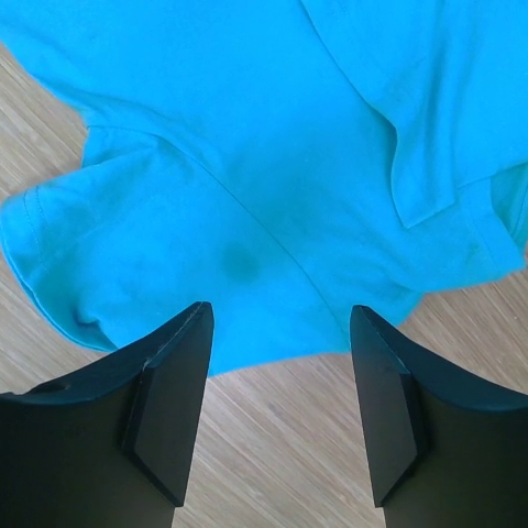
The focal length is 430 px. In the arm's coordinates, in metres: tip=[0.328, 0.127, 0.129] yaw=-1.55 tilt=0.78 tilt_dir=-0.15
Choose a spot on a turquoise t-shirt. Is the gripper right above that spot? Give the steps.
Turquoise t-shirt: pixel (298, 162)
Where the gripper would land: (251, 273)
Offset right in the picture ~ 0.027 m
Offset up in the picture ~ 0.065 m
Picture right, in the arm's axes = (cos(yaw), sin(yaw)) = (cos(-1.55), sin(-1.55)) = (0.021, -1.000)
Picture up, in the arm's axes = (-sin(yaw), cos(yaw)) = (1.000, 0.021)
Move = offset right * picture right + offset up * picture up = 0.027 * (0.021, -1.000) + 0.065 * (1.000, 0.021) = (0.066, -0.026) m
New position = tip + move = (0.328, 0.127) + (0.066, -0.026) = (0.394, 0.101) m
Length of the move = sqrt(0.066**2 + (-0.026)**2) = 0.071 m
Lined up (within 0.02 m)? 0.071 >= 0.02, so no
